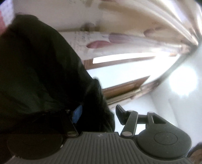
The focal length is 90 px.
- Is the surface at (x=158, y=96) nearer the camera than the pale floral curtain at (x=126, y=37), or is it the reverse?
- the pale floral curtain at (x=126, y=37)
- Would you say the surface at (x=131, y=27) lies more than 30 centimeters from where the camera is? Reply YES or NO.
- YES
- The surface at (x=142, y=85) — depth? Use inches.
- 73.6 inches
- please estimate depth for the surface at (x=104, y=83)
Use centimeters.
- 103.7 centimeters
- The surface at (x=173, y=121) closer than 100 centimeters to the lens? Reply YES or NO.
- NO
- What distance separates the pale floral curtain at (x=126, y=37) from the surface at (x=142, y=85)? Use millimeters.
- 1664 millimeters
